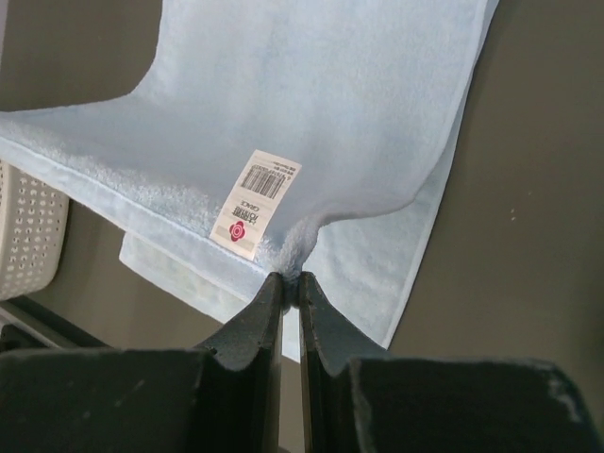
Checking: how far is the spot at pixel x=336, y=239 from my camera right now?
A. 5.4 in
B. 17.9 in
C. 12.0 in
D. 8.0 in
C. 12.0 in
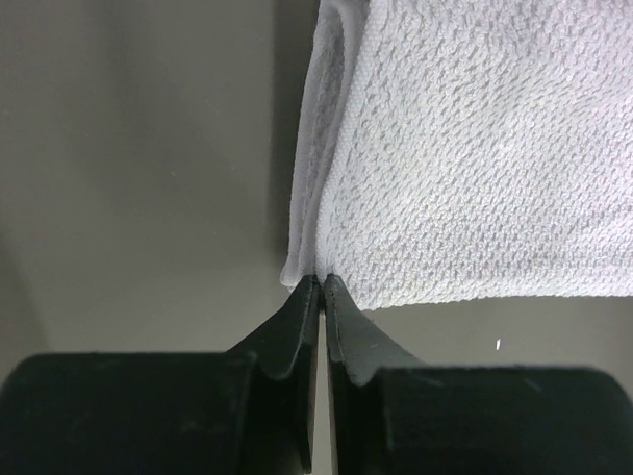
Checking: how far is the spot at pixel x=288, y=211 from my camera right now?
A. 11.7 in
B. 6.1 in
B. 6.1 in
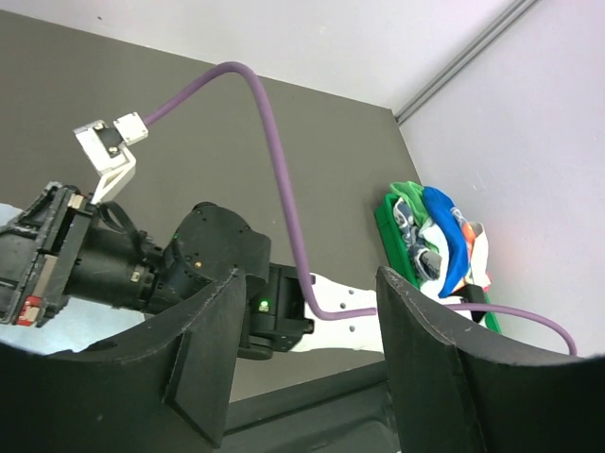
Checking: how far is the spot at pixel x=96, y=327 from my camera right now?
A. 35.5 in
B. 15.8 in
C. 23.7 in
B. 15.8 in
